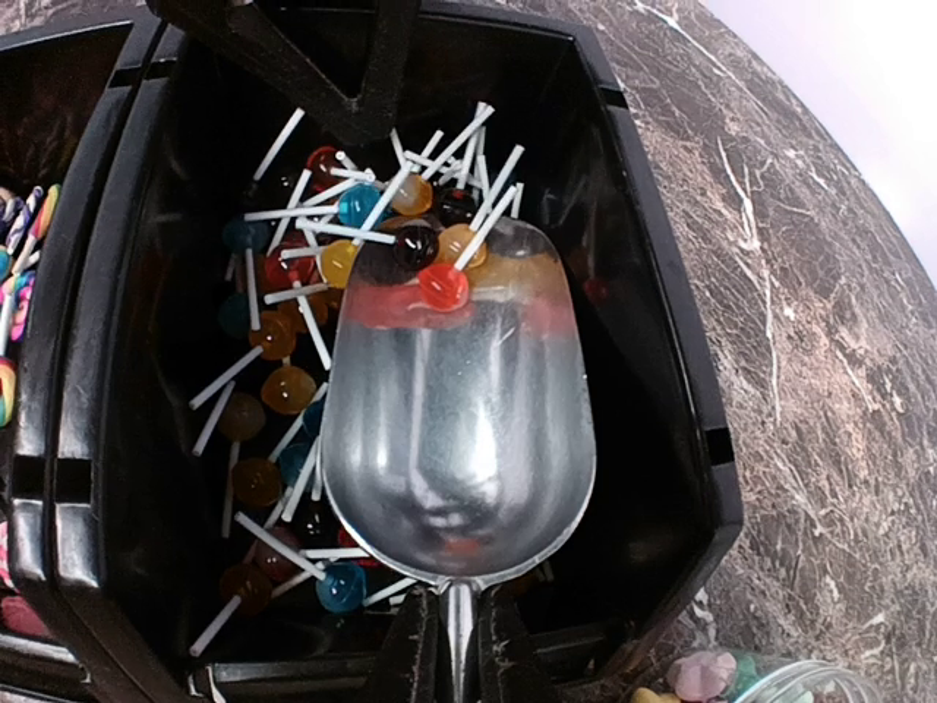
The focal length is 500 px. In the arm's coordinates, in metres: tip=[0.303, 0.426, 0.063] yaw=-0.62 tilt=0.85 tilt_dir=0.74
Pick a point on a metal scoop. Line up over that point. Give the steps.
Metal scoop: at (457, 410)
Going straight down, the gripper lands at: (417, 587)
Gap right in the picture ~ 0.001 m
Gap up in the picture ~ 0.042 m
Picture right, in the arm's axes = (cos(yaw), sin(yaw)) = (cos(-0.62), sin(-0.62)) = (0.814, -0.581)
Picture up, in the arm's axes = (-sin(yaw), cos(yaw)) = (0.581, 0.814)
Move = gap right * picture right + gap up * picture up = 0.001 * (0.814, -0.581) + 0.042 * (0.581, 0.814) = (0.025, 0.034) m
Target = tip + move = (0.303, 0.426) + (0.025, 0.034) = (0.328, 0.460) m
Length of the move = sqrt(0.025**2 + 0.034**2) = 0.042 m
Lined up already (within 0.02 m)? 0.042 >= 0.02, so no
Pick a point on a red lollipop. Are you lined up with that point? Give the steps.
Red lollipop: at (441, 287)
Going straight down, the gripper lands at: (417, 587)
Gap right in the picture ~ -0.002 m
Gap up in the picture ~ 0.076 m
Picture right, in the arm's axes = (cos(yaw), sin(yaw)) = (cos(-0.62), sin(-0.62)) = (0.814, -0.581)
Picture up, in the arm's axes = (-sin(yaw), cos(yaw)) = (0.581, 0.814)
Move = gap right * picture right + gap up * picture up = -0.002 * (0.814, -0.581) + 0.076 * (0.581, 0.814) = (0.043, 0.063) m
Target = tip + move = (0.303, 0.426) + (0.043, 0.063) = (0.346, 0.489) m
Length of the move = sqrt(0.043**2 + 0.063**2) = 0.076 m
Lined up (within 0.02 m)? 0.076 >= 0.02, so no
